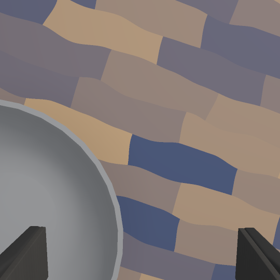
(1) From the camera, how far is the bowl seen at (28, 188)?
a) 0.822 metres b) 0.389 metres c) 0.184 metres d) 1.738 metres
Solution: c
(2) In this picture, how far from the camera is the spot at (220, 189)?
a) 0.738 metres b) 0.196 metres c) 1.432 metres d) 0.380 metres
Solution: b
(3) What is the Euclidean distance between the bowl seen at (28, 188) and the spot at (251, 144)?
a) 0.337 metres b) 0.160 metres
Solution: b
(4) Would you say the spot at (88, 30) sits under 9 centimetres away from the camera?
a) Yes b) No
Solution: b
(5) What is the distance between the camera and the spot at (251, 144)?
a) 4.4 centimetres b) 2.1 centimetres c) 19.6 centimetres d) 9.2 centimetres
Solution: c
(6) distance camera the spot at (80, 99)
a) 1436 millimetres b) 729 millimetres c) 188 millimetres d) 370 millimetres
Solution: c
